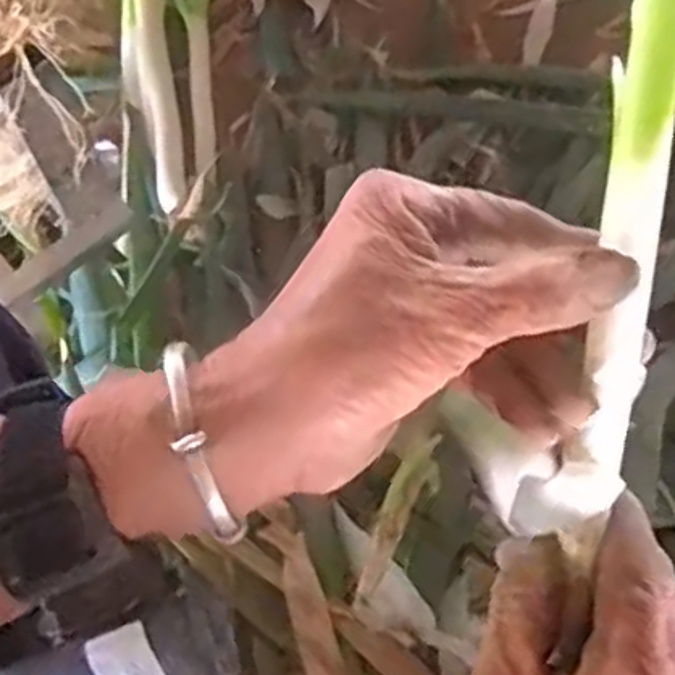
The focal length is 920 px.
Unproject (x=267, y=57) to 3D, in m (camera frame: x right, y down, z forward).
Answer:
(-0.070, -0.278, 0.889)

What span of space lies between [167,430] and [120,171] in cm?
62.0

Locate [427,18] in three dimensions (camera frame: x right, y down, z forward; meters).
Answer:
(0.090, -0.324, 0.916)

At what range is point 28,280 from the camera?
2.082 feet

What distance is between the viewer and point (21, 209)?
0.635 metres

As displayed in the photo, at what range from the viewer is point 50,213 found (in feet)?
2.177

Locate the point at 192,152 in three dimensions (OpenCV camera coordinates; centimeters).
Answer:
(-13.2, -17.0, 82.6)

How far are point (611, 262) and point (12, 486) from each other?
0.607ft

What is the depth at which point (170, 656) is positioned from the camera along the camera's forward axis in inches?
11.02

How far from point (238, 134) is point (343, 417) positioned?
2.074 ft

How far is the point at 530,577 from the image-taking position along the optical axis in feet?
1.030

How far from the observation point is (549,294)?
26.6 centimetres

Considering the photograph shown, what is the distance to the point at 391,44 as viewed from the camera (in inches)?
35.51

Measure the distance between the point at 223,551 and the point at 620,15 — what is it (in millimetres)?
690

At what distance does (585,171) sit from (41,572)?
27.80 inches

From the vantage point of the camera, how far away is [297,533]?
574 mm

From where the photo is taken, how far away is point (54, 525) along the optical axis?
262 mm

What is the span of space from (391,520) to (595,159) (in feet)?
1.571
